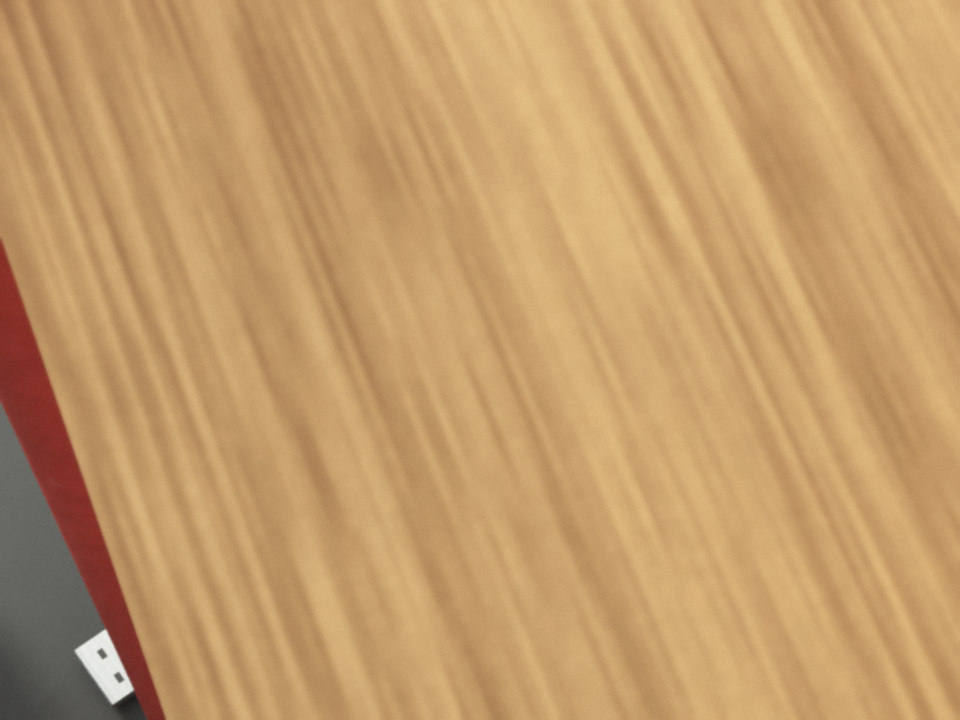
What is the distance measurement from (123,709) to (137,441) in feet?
1.031

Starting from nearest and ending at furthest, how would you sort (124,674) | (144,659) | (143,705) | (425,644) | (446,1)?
(425,644) → (446,1) → (144,659) → (143,705) → (124,674)

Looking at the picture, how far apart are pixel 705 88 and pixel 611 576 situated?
0.048 meters

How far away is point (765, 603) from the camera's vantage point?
22.5 cm

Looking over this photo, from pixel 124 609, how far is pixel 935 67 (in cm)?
19.3

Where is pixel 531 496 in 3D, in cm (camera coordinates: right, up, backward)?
(0.4, -1.2, -22.9)

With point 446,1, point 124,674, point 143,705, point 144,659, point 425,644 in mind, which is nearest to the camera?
point 425,644

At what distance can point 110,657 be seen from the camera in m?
0.535

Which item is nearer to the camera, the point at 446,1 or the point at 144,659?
the point at 446,1

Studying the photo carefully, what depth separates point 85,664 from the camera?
0.534 meters

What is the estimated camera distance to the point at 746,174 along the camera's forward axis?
0.793ft

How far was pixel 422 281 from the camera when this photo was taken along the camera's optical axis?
0.238m

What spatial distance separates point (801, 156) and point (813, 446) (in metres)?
0.028

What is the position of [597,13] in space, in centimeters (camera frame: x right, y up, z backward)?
(1.1, 3.2, -24.9)

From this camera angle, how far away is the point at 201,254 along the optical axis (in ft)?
0.785

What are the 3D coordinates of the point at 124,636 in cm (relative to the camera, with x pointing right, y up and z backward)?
(-5.6, -4.3, -41.5)

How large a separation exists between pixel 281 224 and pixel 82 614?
1.043ft

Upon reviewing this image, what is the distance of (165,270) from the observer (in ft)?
0.783

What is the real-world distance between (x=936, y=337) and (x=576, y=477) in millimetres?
35

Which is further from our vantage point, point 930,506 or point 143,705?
point 143,705

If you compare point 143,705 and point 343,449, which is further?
point 143,705

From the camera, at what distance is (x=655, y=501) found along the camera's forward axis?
229 millimetres

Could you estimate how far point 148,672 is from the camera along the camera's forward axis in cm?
43.1
